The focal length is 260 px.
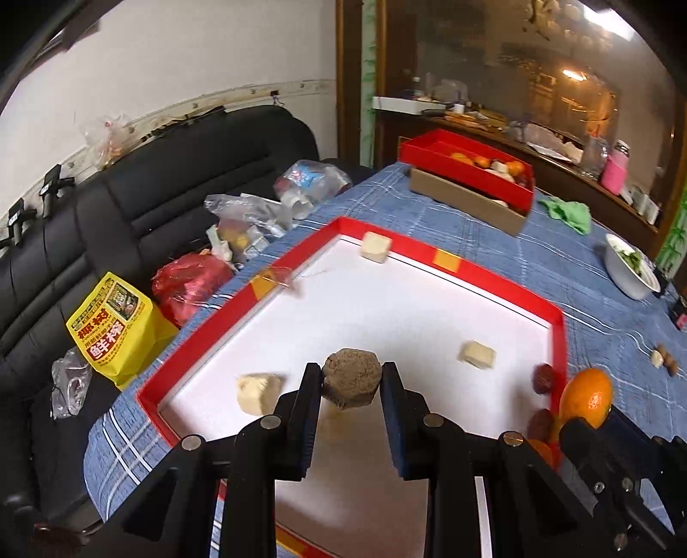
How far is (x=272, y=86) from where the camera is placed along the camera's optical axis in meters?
0.95

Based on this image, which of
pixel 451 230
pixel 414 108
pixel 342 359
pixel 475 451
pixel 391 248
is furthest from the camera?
pixel 414 108

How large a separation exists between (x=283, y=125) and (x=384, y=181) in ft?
2.71

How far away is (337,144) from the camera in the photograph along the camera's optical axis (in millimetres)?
1262

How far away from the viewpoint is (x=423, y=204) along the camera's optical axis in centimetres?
38.1

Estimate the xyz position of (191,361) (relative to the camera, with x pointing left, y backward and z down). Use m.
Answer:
(0.111, -0.165, 0.042)

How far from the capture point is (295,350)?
193 millimetres

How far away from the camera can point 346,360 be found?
0.12 metres

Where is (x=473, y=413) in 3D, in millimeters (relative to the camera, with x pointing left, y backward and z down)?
(-90, -159, 77)

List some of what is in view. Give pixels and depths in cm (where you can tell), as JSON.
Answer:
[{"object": "red-rimmed tray", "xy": [493, 281], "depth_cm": 23.0}, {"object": "black sofa", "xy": [142, 189], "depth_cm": 64.1}, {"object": "pale cube", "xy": [257, 393], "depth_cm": 14.0}, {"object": "yellow packet", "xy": [114, 322]}]

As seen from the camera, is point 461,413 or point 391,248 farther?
point 391,248

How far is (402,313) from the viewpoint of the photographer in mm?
221

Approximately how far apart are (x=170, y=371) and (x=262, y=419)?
11.4cm

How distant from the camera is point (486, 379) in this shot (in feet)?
0.58

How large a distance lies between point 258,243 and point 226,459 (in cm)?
71.1

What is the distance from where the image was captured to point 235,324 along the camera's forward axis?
197mm

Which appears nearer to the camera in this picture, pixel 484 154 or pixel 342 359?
pixel 342 359

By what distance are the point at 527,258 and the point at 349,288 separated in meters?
0.26
